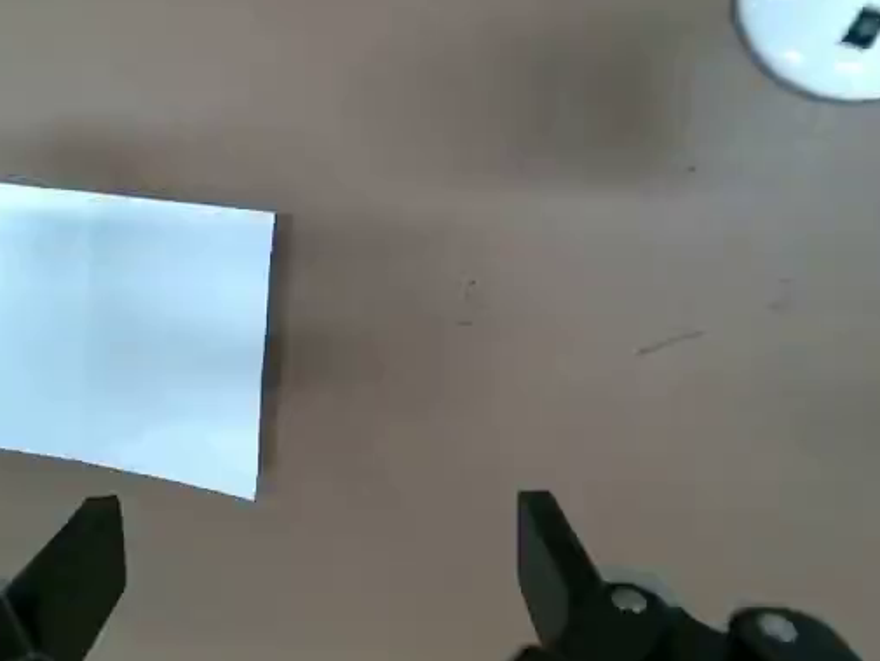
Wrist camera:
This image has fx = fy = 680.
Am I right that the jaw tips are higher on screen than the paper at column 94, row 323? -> No
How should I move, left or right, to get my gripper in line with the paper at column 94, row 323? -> Left
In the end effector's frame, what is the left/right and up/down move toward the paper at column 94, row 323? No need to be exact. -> Left by 19 cm, down by 3 cm
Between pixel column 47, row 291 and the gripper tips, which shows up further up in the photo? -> Pixel column 47, row 291
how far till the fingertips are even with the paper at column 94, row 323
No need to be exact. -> Approx. 35 cm
